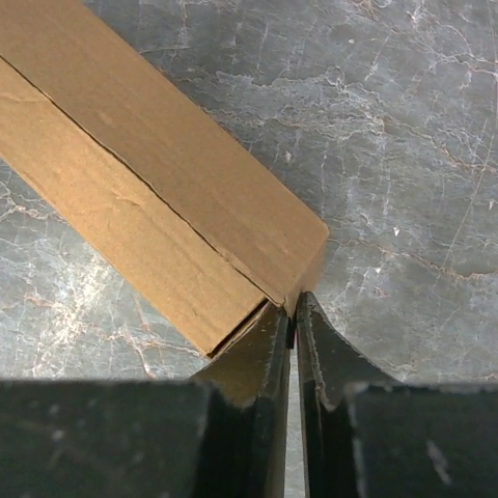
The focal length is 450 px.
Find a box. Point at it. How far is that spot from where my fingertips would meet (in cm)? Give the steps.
Where the fingertips would meet: at (292, 301), depth ≈ 15.0 cm
Box: at (81, 78), depth ≈ 14.4 cm
Ahead = object depth - fingertip depth = 14.4 - 15.0 = -0.6 cm
Right of the fingertips ≈ -6.8 cm
Down from the fingertips ≈ -7.2 cm
Straight-line distance = sqrt(ahead^2 + right^2 + down^2) = sqrt((-0.6)^2 + (-6.8)^2 + (-7.2)^2) = 9.9 cm
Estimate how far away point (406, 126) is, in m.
0.252
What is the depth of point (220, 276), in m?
0.147
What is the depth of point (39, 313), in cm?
23.8
